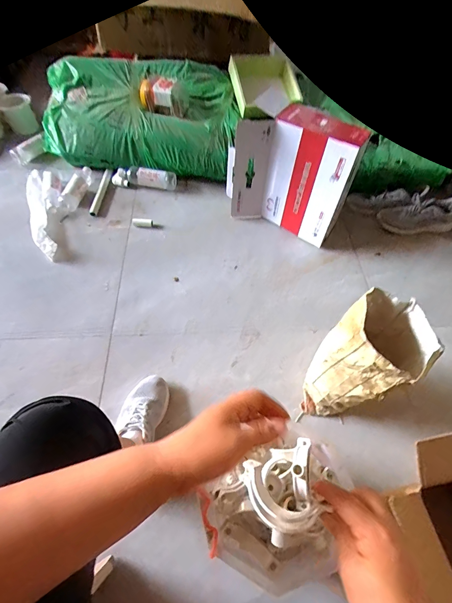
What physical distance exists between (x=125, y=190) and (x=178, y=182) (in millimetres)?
223

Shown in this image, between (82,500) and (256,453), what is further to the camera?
(256,453)

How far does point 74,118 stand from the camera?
4.550ft

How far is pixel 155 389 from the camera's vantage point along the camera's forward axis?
0.77m

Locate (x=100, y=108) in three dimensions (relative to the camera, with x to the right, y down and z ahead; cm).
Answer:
(-52.7, -81.1, 132.3)

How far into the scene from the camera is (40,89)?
1.91 metres

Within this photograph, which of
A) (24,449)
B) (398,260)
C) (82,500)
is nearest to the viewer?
(82,500)

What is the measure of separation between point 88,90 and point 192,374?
1.50 m

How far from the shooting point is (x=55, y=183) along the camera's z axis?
1273 mm

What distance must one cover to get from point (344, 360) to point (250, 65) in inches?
52.05

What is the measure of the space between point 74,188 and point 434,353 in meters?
1.28

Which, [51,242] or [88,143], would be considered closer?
[51,242]

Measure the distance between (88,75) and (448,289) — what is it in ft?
5.81

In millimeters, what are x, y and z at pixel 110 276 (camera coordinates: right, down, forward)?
(-377, -80, 1023)

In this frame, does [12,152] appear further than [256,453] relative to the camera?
Yes

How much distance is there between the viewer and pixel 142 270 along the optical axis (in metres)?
1.05

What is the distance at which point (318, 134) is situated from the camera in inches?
35.64

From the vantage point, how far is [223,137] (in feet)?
4.06

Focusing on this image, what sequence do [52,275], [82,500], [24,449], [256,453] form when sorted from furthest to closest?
[52,275], [256,453], [24,449], [82,500]

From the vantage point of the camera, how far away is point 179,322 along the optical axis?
0.93 meters

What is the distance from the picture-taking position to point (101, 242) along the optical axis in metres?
1.09

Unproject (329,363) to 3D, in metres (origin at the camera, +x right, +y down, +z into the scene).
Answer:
(0.230, 0.137, 0.699)

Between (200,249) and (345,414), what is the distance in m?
0.70
